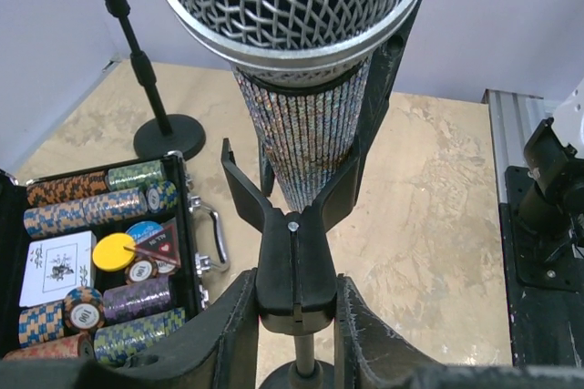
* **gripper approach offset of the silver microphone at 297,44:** 1.4 cm
